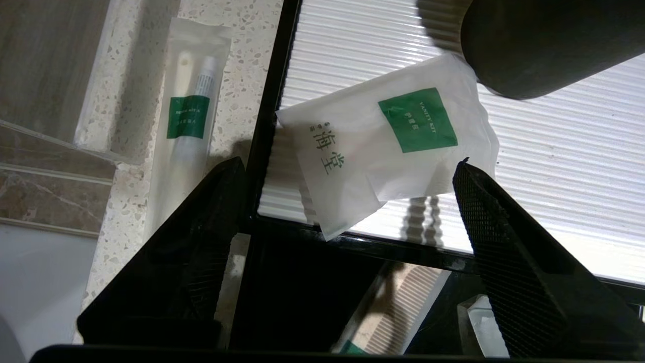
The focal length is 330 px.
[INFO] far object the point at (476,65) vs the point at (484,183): the point at (476,65)
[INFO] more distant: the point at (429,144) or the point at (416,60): the point at (416,60)
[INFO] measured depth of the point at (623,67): 6.8 in
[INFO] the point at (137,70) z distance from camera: 7.8 in
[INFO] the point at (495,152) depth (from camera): 6.2 in
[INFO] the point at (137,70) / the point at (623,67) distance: 10.9 in
